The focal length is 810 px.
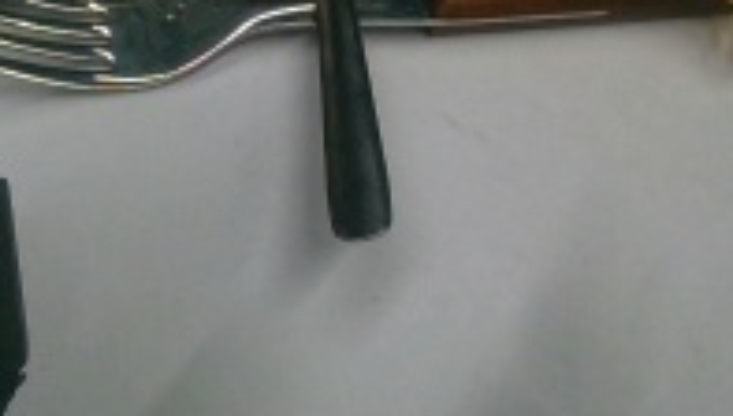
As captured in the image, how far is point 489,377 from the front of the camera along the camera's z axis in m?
0.135

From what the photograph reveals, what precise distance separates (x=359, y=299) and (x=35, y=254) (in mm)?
55

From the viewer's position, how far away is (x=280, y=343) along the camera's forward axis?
13.2 cm

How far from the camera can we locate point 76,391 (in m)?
0.123

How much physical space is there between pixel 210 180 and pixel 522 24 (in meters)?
0.080

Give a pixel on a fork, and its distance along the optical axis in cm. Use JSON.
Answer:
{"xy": [53, 27], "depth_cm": 15.3}

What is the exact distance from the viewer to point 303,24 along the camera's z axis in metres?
0.165

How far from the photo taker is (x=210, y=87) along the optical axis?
0.514 feet

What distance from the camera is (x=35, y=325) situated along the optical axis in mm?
126

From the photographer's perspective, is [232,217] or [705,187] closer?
[232,217]

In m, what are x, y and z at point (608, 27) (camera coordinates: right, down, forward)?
(0.055, -0.041, 0.183)

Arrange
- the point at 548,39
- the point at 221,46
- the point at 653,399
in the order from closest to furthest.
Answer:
the point at 653,399 < the point at 221,46 < the point at 548,39

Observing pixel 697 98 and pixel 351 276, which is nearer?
pixel 351 276

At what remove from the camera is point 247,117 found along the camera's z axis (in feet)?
0.506

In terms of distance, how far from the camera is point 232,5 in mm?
163

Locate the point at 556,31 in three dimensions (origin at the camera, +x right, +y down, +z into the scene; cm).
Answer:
(4.2, -4.0, 18.0)

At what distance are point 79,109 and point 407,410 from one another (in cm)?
8.1
